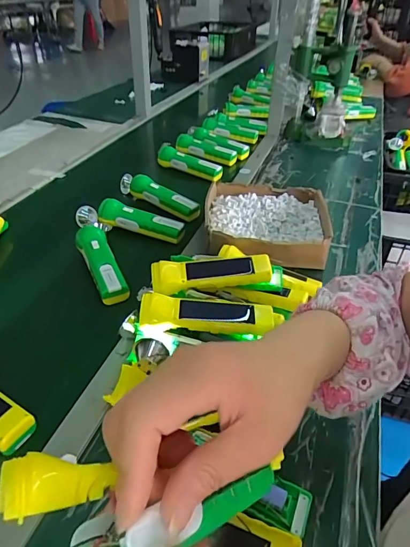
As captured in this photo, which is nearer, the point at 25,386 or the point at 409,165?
the point at 25,386

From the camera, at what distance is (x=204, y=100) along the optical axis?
1803mm

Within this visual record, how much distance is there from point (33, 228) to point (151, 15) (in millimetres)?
1350

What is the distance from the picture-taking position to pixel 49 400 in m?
0.535

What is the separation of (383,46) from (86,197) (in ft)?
7.199

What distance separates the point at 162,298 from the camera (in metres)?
0.478

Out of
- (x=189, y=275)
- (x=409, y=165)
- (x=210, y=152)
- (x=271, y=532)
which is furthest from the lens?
(x=409, y=165)

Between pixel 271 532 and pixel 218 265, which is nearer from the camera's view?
pixel 271 532

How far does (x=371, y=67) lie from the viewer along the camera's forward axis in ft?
6.875

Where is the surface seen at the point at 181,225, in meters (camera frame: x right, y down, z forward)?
(-0.043, -0.088, 0.713)

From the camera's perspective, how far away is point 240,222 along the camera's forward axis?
2.320ft

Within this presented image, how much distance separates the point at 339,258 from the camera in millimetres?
699

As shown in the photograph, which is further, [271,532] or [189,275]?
[189,275]

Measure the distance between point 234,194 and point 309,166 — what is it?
1.481 ft

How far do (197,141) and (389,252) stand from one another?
56.9 centimetres

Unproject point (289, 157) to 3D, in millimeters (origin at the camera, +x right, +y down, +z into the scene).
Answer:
(234, -321, 1069)

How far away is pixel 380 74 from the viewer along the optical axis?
81.88 inches

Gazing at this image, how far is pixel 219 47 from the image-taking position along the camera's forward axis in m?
2.278

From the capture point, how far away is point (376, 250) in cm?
73.0

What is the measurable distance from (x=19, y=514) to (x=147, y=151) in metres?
1.164

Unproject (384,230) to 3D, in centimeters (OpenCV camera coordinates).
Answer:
(57.0, -13.5, 123.1)

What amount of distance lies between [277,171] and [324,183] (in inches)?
4.78

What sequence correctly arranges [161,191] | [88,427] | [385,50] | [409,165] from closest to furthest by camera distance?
[88,427] → [161,191] → [409,165] → [385,50]
